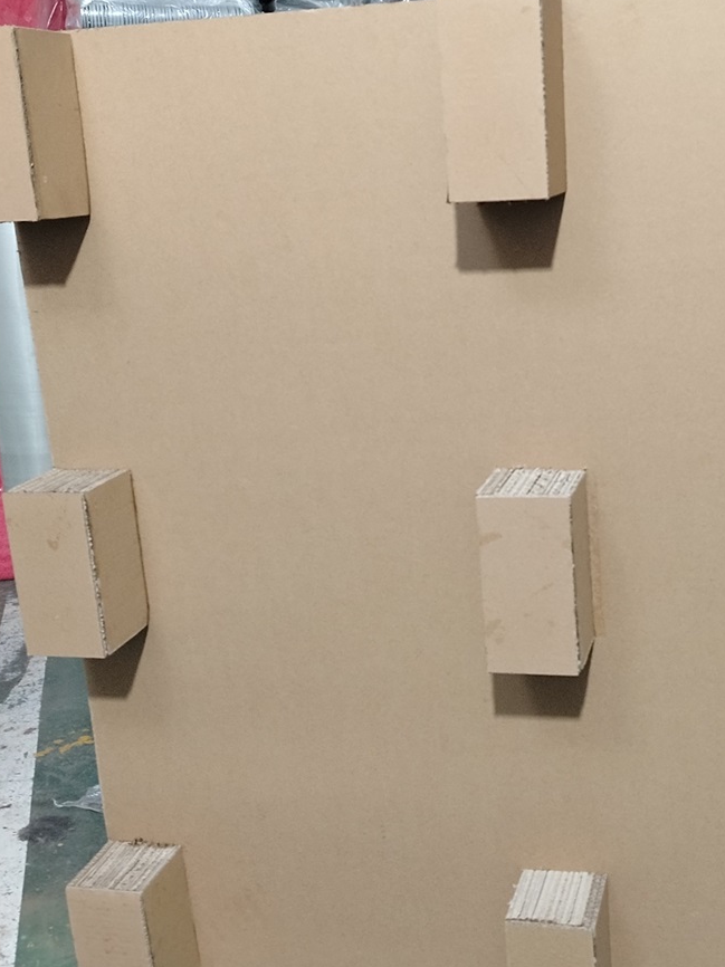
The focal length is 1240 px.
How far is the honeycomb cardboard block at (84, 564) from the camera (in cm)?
140.0
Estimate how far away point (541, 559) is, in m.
1.24
